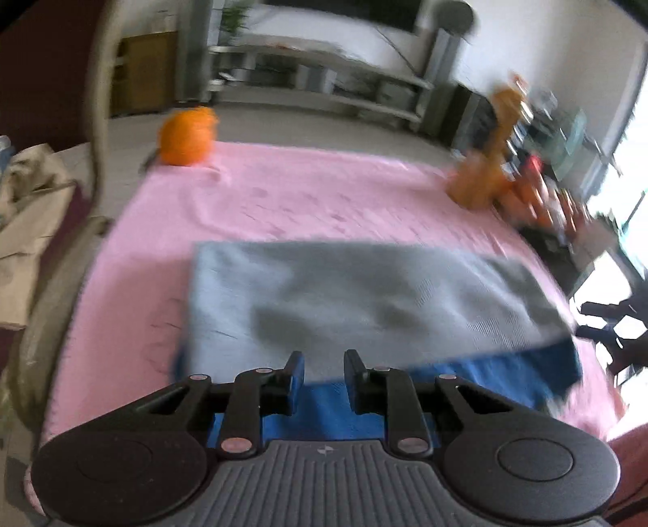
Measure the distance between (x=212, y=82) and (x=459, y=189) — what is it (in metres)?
2.030

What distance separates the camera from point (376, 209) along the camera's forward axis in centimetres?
43.7

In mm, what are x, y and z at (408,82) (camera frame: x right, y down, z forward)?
(632, -1579, 1897)

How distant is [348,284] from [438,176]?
1.506ft

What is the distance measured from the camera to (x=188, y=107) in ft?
5.802

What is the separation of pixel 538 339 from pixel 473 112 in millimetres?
2272

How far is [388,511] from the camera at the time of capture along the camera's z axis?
41 millimetres

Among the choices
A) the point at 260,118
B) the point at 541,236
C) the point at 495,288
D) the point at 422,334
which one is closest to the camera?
the point at 422,334

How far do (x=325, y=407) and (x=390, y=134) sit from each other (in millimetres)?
2237

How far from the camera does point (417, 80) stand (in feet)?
5.931

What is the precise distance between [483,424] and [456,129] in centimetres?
251.5

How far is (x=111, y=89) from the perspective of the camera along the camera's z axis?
54.66 inches

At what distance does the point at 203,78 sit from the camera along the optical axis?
1.646 metres

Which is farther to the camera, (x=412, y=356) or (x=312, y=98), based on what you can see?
(x=312, y=98)

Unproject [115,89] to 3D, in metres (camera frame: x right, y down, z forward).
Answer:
(-1.517, -1.400, 1.401)

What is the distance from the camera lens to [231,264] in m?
0.266

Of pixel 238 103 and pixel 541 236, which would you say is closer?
pixel 541 236

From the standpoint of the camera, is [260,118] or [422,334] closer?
[422,334]

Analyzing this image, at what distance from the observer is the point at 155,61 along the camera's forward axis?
134.8 cm

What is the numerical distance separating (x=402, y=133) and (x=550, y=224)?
1.960 metres

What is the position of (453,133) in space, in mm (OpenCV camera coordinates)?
(1013, -1211, 2040)

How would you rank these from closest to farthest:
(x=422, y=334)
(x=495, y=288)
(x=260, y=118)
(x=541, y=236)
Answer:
1. (x=422, y=334)
2. (x=495, y=288)
3. (x=541, y=236)
4. (x=260, y=118)

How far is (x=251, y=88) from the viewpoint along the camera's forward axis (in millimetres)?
1777
